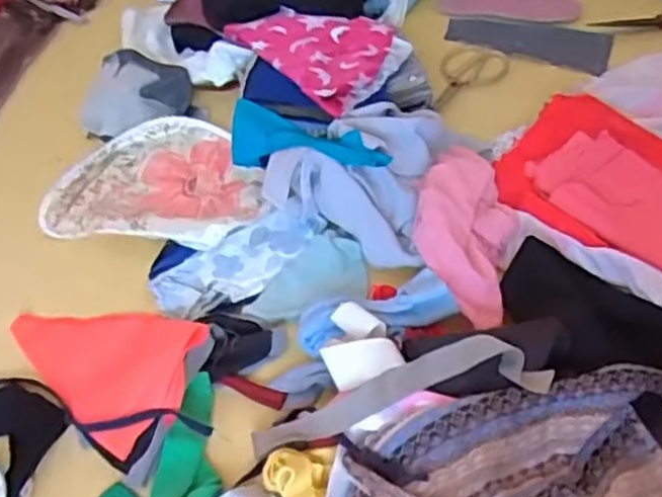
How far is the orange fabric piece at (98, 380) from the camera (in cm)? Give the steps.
Edge pixels: (11, 331), (210, 332)
Actual size ≈ 19.6 cm
Size in the image = √((210 − 11)² + (332 − 331)²) = 199 px
Focal length ≈ 720 px
Distance = focal length × actual size ÷ size in the image = 720 × 19.6 ÷ 199 = 70.9 cm
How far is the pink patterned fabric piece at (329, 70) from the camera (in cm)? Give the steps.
Edge pixels: (226, 25), (347, 113)
Actual size ≈ 19.4 cm
Size in the image = √((347 − 226)² + (113 − 25)²) = 150 px
Distance = focal length × actual size ÷ size in the image = 720 × 19.4 ÷ 150 = 93.1 cm
